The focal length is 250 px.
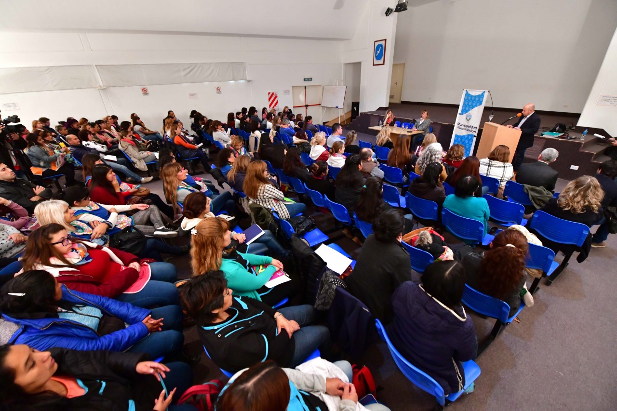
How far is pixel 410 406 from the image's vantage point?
1722mm

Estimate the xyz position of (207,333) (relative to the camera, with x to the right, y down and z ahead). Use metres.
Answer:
(-0.52, 0.65, 1.26)

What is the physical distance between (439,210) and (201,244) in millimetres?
2652

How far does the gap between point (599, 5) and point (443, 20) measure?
420 centimetres

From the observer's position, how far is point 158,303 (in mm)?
1988

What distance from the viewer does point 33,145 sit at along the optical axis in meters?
4.38

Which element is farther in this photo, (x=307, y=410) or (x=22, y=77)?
(x=22, y=77)

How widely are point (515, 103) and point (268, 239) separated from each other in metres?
9.87

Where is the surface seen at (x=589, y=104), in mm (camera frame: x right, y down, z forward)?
(6295, -2259, 5566)

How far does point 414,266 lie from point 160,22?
907cm

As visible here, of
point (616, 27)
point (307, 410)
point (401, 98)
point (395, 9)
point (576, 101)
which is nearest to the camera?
point (307, 410)

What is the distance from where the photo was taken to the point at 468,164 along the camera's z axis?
118 inches

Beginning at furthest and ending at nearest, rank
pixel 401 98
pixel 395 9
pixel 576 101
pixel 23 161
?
1. pixel 401 98
2. pixel 395 9
3. pixel 576 101
4. pixel 23 161

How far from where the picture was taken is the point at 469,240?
2691 millimetres

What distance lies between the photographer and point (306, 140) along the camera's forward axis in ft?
20.1

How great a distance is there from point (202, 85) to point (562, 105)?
37.6ft

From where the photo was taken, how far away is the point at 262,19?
26.3 ft

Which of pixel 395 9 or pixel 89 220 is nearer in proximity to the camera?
pixel 89 220

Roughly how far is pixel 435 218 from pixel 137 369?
308cm

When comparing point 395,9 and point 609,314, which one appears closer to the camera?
point 609,314

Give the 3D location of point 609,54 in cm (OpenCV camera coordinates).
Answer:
(620, -312, 511)

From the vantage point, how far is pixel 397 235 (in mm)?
1653

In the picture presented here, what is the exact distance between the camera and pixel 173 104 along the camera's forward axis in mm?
8672
